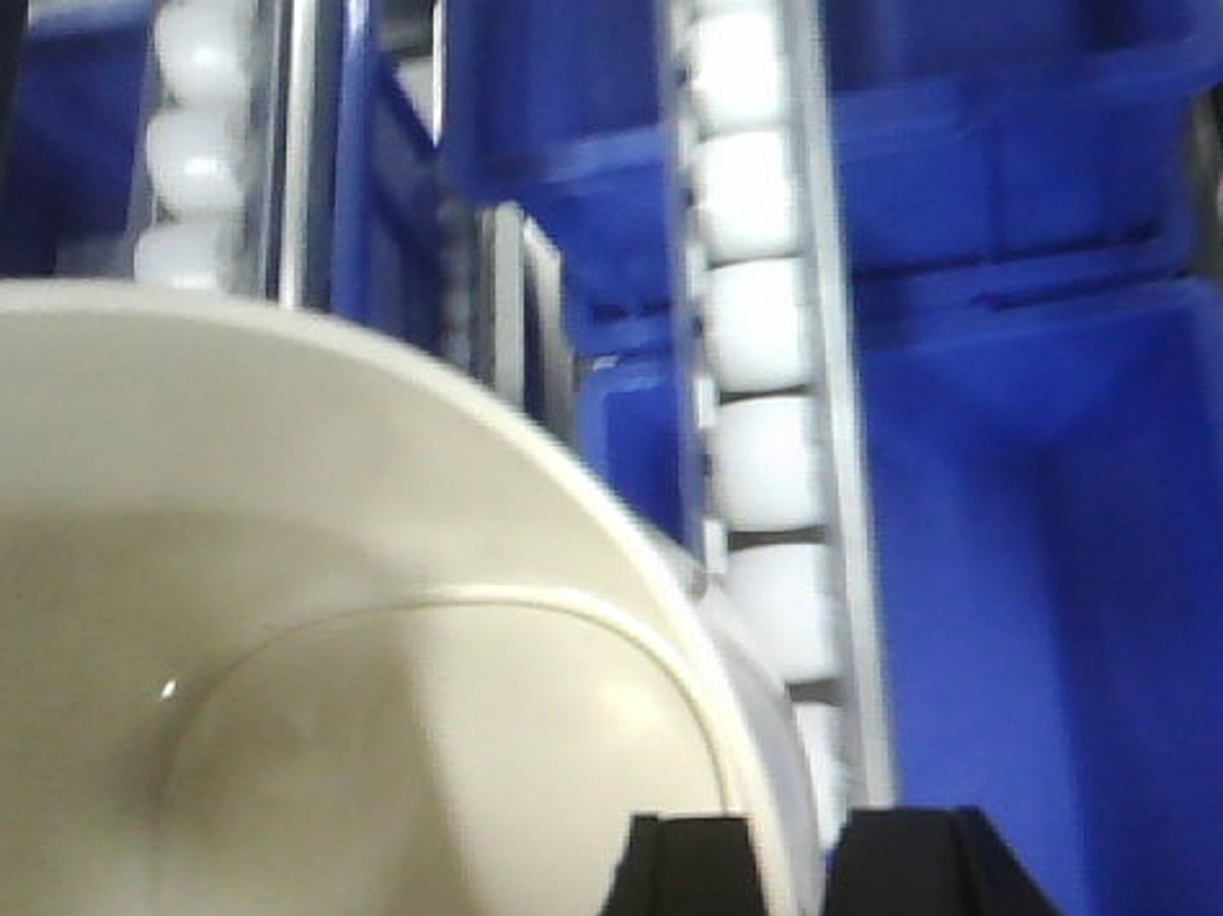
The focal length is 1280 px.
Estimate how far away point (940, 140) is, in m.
0.585
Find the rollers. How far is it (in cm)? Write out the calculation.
Location: (757, 318)
Edge pixels: (696, 416), (855, 401)
Span in the image = √((855 − 696)² + (416 − 401)²) = 160 px
Physical span ≈ 3.7 cm
Depth = focal length × physical span ÷ span in the image = 1280 × 3.7 ÷ 160 = 29.6 cm
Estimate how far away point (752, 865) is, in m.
0.103
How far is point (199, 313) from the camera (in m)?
0.120
